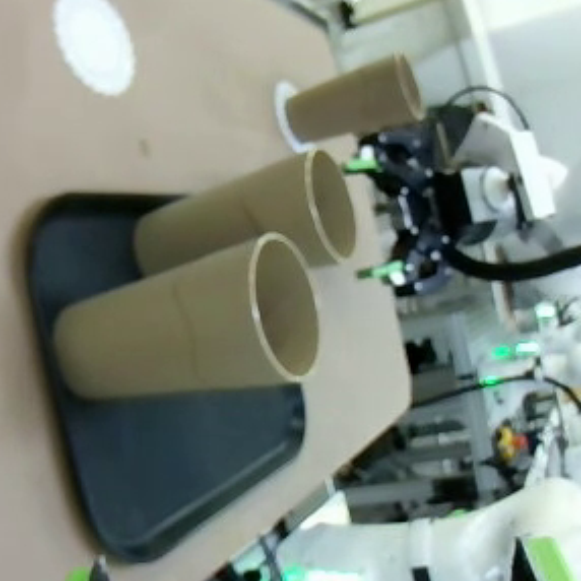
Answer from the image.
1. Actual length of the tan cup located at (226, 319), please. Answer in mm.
168
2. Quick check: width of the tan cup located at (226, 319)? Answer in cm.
7.1
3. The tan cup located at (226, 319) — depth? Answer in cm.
39.1
